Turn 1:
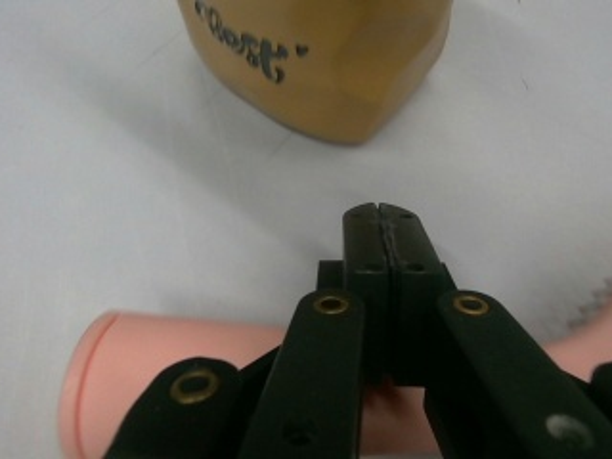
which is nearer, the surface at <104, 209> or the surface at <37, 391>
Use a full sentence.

Of the surface at <104, 209> and the surface at <37, 391>, nearest the camera position is the surface at <37, 391>.

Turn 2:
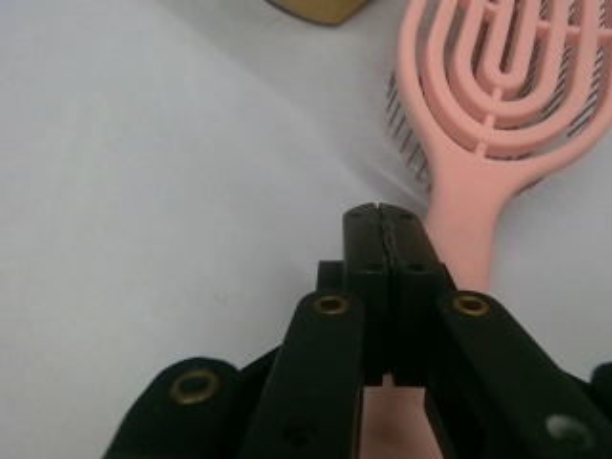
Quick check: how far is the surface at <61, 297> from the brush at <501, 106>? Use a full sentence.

From the surface at <61, 297> to the brush at <501, 106> it is 5.7 inches.

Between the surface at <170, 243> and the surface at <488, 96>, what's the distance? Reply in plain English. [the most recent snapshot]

Straight-line distance, the surface at <170, 243> to the surface at <488, 96>: 4.3 inches.

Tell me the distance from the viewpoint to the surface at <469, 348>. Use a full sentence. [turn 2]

The distance between the lens and the surface at <469, 348> is 2.4 inches.

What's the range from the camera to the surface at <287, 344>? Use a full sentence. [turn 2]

Relative to the camera, the surface at <287, 344> sits at a depth of 2.5 inches.

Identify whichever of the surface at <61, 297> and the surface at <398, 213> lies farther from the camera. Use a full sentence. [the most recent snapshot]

Depth comparison of the surface at <61, 297> and the surface at <398, 213>: the farther is the surface at <61, 297>.

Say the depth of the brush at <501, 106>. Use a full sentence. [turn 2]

The brush at <501, 106> has a depth from the camera of 4.8 inches.

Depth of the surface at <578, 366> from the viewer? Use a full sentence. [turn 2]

By my estimate, the surface at <578, 366> is 4.8 inches from the camera.

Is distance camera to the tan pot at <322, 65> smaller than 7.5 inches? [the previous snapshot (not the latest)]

yes

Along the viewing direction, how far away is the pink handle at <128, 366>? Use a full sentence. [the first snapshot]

In camera coordinates, the pink handle at <128, 366> has a depth of 3.5 inches.

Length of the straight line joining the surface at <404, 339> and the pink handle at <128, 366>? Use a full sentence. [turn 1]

Measured in 3D, the distance from the surface at <404, 339> to the pink handle at <128, 366> is 2.2 inches.

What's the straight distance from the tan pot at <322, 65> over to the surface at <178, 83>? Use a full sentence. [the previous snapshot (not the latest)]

Between the tan pot at <322, 65> and the surface at <178, 83>, the distance is 2.8 inches.

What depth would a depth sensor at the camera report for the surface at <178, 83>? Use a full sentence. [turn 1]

Seen from the camera, the surface at <178, 83> lies at a depth of 5.9 inches.

